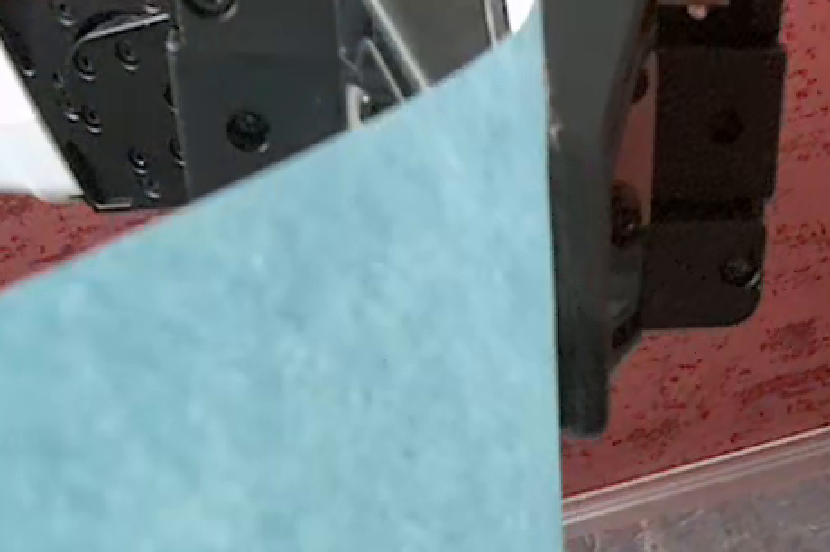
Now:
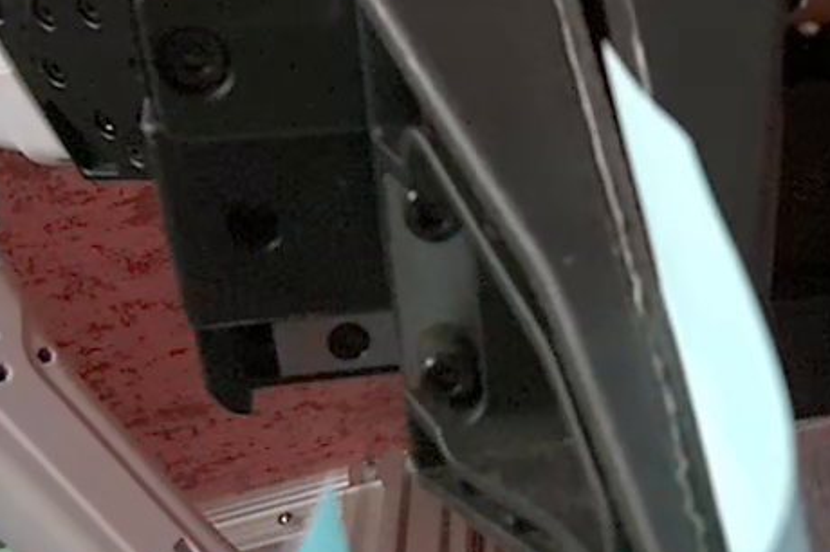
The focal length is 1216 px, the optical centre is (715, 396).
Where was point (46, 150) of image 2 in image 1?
[55, 187]
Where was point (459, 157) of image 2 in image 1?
moved
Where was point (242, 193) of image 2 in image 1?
moved
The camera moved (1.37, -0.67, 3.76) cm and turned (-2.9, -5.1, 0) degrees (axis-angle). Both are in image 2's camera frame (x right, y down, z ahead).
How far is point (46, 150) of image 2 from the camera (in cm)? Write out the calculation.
Match in image 1: (55, 187)
Lens distortion: small, but non-square pixels can throw off triangulation
Depth ≈ 28.3 cm
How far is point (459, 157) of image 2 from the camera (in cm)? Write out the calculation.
Match in image 1: it moved, so can't triangulate
Depth ≈ 11.9 cm
